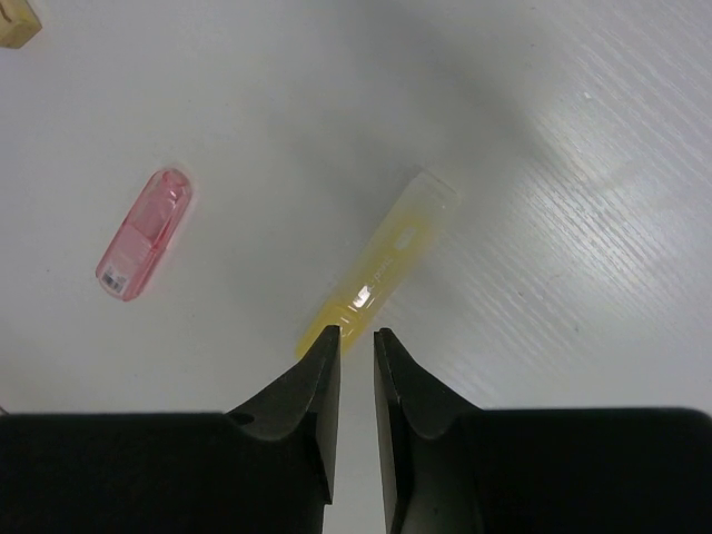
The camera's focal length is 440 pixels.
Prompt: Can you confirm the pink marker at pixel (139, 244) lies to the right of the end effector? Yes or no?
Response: no

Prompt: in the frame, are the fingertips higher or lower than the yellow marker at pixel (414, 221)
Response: lower

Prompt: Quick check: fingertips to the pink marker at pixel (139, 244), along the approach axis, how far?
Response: 8.6 cm

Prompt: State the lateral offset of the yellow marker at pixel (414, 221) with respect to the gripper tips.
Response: right 2.6 cm

